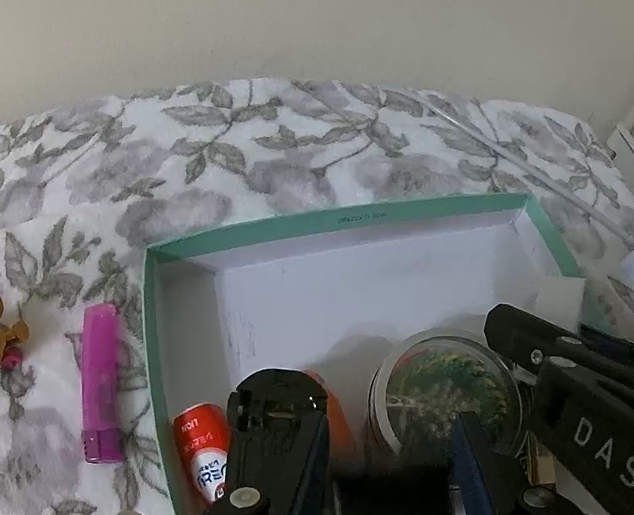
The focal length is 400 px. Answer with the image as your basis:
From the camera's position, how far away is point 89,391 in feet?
0.54

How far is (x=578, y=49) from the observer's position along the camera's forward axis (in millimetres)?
318

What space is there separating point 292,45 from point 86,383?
0.997 feet

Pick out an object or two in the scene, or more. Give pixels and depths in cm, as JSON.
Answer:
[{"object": "teal-rimmed box", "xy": [324, 222], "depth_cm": 21.0}]

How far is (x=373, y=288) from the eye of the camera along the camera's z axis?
0.21 metres

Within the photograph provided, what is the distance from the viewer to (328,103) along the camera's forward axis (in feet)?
1.03

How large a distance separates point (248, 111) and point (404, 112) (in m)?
0.13

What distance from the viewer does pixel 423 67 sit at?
34.5cm

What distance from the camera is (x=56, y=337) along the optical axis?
18.6cm

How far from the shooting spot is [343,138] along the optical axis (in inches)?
11.33

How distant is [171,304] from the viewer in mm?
195

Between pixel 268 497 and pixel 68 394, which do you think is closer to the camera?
pixel 268 497

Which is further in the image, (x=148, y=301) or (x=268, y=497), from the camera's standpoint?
(x=148, y=301)

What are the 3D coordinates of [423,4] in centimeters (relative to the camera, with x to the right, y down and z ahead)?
(8.1, -22.9, 29.7)

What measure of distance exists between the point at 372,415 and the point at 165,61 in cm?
33.6

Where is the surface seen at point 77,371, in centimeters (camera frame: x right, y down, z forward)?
(-12.8, 5.2, 17.7)

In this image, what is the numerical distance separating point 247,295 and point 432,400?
0.11 m

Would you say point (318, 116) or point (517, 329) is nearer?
point (517, 329)
